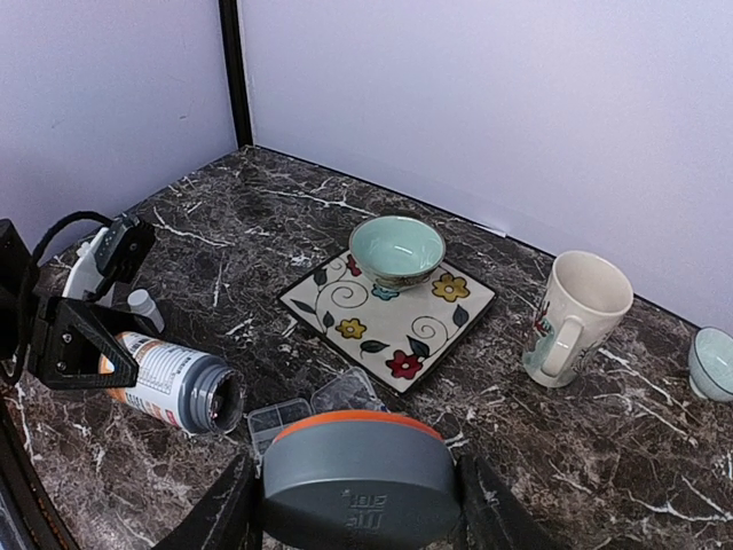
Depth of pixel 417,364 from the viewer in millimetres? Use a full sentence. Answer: Pixel 417,364 lies at roughly 420mm from the camera.
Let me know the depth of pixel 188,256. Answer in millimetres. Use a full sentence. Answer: The scene depth at pixel 188,256 is 580mm.
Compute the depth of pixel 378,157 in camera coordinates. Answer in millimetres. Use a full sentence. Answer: In camera coordinates, pixel 378,157 has a depth of 728mm.
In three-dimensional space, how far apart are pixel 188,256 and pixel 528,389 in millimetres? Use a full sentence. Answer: Pixel 188,256 and pixel 528,389 sit about 518mm from each other.
